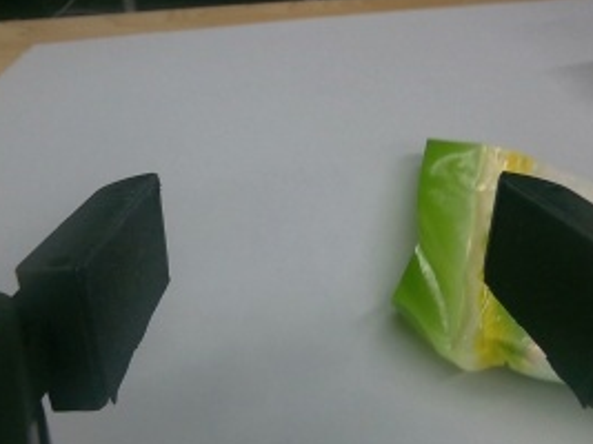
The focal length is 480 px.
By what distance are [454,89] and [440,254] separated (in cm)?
20.0

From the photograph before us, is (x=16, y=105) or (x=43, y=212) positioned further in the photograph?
(x=16, y=105)

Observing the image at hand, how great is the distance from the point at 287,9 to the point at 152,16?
0.125 meters

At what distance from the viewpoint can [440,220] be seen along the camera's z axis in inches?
9.40

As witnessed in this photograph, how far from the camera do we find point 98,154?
0.879 ft

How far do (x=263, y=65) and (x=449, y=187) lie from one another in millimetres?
178

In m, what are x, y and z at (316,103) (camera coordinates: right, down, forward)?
(0.014, -0.082, 0.335)

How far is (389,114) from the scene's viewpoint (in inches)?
13.32

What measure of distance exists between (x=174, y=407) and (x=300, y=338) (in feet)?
0.191

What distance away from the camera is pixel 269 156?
28.8cm

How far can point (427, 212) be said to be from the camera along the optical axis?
9.45 inches

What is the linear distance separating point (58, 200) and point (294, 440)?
0.530 ft

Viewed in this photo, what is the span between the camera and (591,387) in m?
0.081

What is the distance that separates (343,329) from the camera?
213 mm

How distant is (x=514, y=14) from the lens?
0.508 m

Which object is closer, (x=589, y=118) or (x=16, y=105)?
(x=16, y=105)

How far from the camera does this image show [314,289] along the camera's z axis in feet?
0.740

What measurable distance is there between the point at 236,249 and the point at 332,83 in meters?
0.177

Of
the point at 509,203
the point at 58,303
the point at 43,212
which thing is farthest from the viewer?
the point at 43,212

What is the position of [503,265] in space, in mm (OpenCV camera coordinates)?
(45, 9, 104)

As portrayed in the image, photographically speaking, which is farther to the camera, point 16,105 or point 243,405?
point 16,105

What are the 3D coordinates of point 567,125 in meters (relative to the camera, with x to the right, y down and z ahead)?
(0.205, -0.073, 0.363)

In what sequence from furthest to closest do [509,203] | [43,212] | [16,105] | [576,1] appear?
[576,1] > [16,105] > [43,212] > [509,203]
